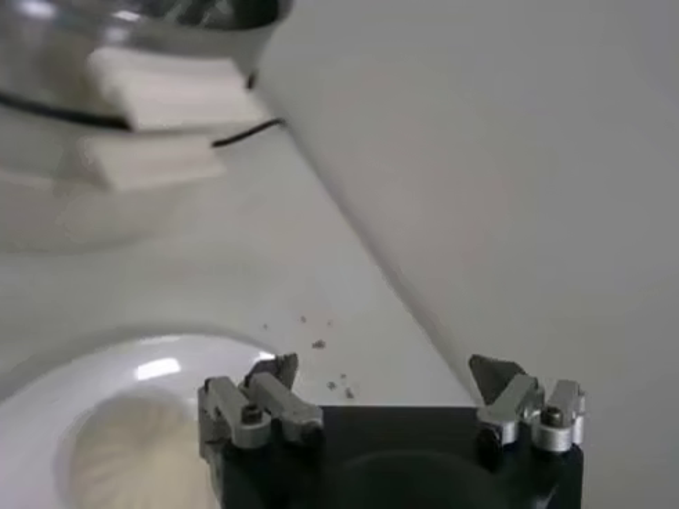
I need the depth offset of the surface at (282, 133) relative to the surface at (620, 271), please. 0.144 metres
Which is nearer to the camera, would you say: the surface at (405, 365) or the surface at (321, 100)? The surface at (405, 365)
Which of the surface at (79, 228) and the surface at (570, 260) is the camera farther from? The surface at (570, 260)
